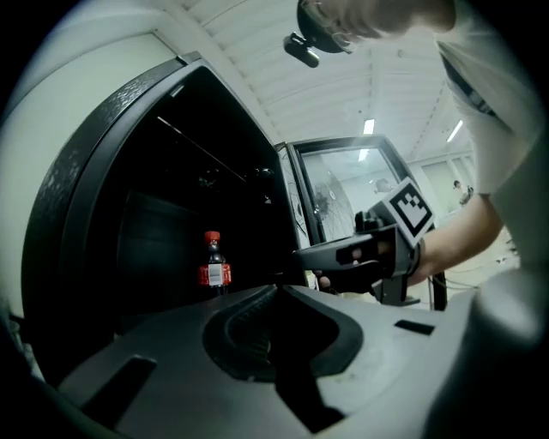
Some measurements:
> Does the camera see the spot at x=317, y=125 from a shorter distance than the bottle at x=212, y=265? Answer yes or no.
No
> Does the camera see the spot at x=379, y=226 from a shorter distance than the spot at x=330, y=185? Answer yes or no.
Yes
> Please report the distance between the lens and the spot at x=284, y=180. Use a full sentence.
The camera sees the spot at x=284, y=180 at a depth of 0.379 metres.
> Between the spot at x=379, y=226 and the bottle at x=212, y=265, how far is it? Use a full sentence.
The bottle at x=212, y=265 and the spot at x=379, y=226 are 0.251 metres apart.
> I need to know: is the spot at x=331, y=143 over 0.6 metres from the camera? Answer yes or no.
No
